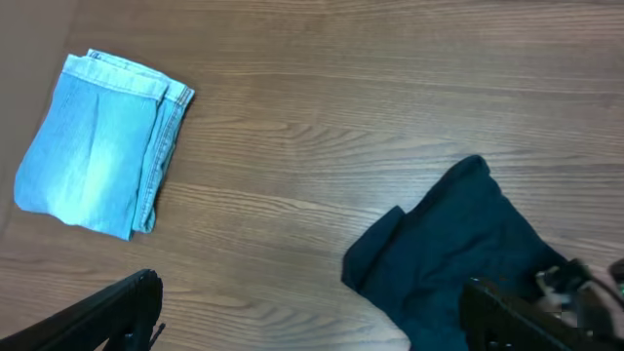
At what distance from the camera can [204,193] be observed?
516 millimetres

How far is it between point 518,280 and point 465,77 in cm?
30.9

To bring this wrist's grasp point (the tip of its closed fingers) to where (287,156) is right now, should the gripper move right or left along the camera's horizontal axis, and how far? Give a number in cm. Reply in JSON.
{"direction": "left", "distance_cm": 4.1}

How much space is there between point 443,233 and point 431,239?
0.71 inches

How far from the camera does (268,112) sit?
0.532 m

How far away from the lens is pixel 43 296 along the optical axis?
0.515m

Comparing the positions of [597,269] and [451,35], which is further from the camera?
[451,35]

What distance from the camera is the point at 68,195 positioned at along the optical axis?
1.613 ft

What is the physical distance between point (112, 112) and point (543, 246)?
67.5 centimetres

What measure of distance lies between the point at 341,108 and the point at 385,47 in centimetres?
13.1

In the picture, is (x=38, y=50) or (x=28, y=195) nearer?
(x=28, y=195)

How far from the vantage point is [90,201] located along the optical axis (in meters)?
0.490

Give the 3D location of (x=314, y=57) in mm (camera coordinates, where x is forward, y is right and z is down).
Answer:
(543, 2, -205)

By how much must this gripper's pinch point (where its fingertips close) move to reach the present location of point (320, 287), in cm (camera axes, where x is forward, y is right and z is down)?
(37.0, 1.1, 12.9)

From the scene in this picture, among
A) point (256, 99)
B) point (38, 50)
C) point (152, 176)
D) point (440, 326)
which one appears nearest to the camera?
point (440, 326)

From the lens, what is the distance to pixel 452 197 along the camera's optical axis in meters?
0.446

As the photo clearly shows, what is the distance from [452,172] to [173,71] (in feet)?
1.662

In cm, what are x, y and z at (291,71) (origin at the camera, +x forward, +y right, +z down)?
(54.3, -3.8, -17.9)

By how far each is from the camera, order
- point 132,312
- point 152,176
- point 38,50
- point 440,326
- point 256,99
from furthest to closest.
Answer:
point 38,50
point 256,99
point 152,176
point 440,326
point 132,312

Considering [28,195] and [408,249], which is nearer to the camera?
[408,249]

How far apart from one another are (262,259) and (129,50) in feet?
1.538

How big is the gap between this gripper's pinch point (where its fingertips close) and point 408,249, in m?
0.374

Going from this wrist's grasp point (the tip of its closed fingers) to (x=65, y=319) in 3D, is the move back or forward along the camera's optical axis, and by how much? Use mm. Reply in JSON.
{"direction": "back", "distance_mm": 32}

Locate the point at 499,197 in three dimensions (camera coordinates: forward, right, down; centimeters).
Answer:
(44.5, 26.3, 3.0)

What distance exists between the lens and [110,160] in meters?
0.496

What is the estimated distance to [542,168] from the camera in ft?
1.511

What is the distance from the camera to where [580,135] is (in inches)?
18.25
